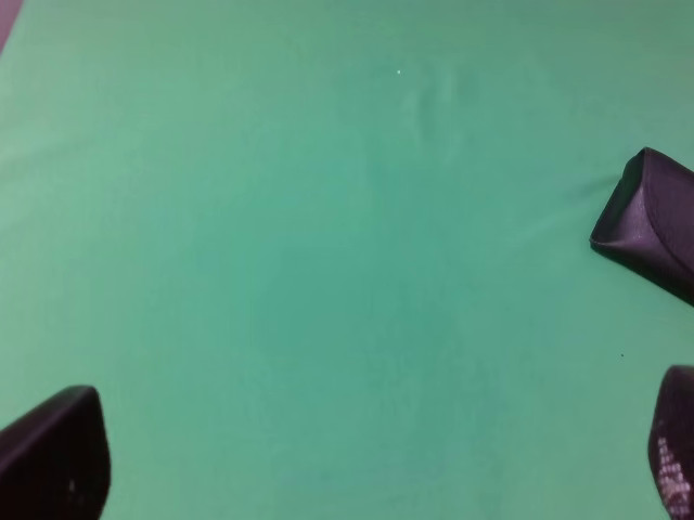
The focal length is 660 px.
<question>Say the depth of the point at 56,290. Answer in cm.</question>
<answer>41.2</answer>
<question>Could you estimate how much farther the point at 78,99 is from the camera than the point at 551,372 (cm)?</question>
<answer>8.5</answer>
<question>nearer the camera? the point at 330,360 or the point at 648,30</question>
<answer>point at 330,360</answer>
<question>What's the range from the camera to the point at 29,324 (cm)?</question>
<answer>40.3</answer>
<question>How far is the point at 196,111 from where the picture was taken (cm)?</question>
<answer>47.2</answer>
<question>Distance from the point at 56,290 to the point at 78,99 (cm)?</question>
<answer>14.7</answer>
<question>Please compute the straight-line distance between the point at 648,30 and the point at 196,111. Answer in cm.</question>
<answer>34.3</answer>
